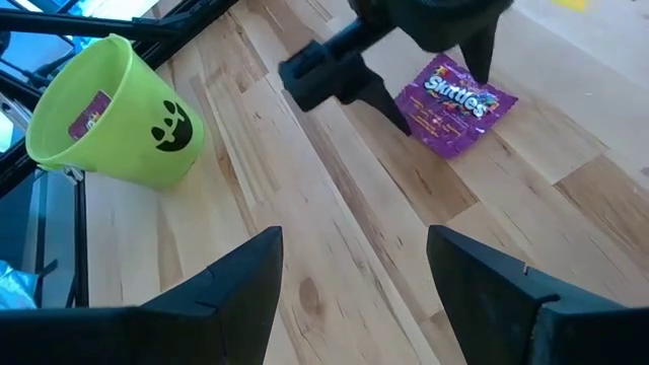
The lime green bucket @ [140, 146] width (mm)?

Close to 163 millimeters.

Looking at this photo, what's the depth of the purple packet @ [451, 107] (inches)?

Its depth is about 10.8 inches.

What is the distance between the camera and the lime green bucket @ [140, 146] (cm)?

Estimated at 32.9 centimeters.

